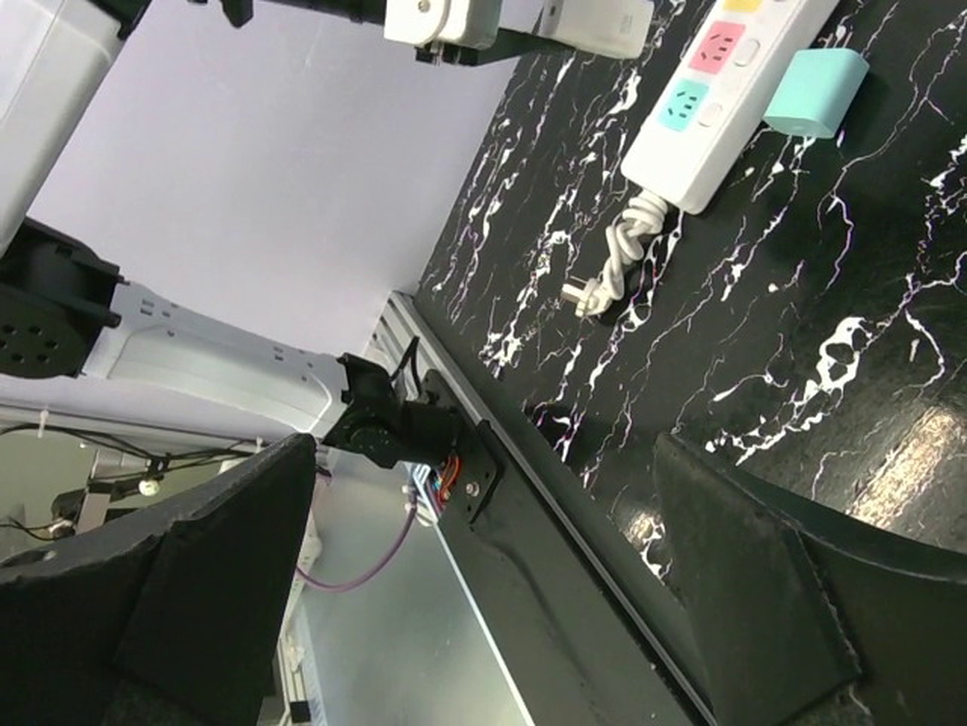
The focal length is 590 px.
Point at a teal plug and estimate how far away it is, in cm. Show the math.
Pixel: (813, 97)
Endpoints: (785, 76), (848, 107)
Size in pixels = sqrt((848 - 785)^2 + (107 - 76)^2) = 70 px
Real size ≈ 4.2 cm
Depth = focal length * real size / size in pixels = 590 * 4.2 / 70 = 35.4 cm
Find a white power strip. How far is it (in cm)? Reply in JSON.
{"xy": [706, 114], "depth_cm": 40.4}
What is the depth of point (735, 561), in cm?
10.1
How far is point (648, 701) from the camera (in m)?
0.374
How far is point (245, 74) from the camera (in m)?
0.662
